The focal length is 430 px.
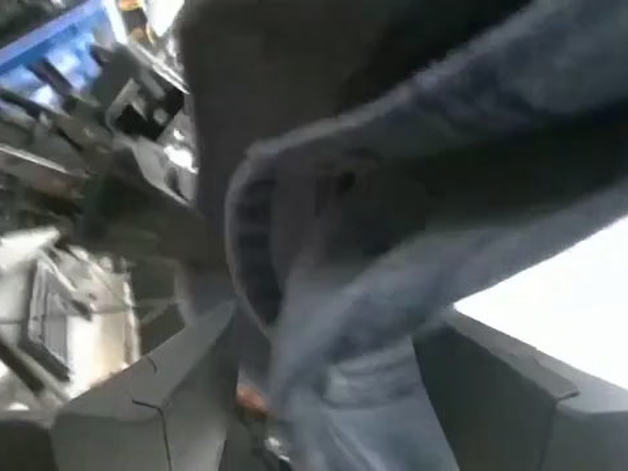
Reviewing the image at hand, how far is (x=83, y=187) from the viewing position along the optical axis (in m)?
0.201

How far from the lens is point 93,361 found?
1.136m

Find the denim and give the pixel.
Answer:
(298, 326)

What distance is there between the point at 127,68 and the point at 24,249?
1.037 metres

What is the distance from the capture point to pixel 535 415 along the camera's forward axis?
6.3 cm

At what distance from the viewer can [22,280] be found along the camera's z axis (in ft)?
3.623

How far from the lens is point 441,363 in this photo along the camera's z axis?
0.296ft

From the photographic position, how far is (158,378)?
0.065 m

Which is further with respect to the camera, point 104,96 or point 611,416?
point 104,96

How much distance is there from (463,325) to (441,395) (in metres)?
0.016

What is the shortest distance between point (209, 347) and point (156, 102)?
0.213 m

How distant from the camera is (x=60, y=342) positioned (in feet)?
3.321

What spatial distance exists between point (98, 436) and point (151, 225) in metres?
0.179

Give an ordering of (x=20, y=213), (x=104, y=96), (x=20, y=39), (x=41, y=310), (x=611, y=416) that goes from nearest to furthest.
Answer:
(x=611, y=416) → (x=20, y=213) → (x=104, y=96) → (x=20, y=39) → (x=41, y=310)

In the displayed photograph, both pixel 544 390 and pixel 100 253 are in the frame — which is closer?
pixel 544 390

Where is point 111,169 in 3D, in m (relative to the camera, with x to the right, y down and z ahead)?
(-0.102, -0.033, 0.206)

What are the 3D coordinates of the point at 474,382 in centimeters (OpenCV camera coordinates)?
(2.9, 2.7, 7.9)

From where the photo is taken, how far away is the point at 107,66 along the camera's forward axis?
240mm
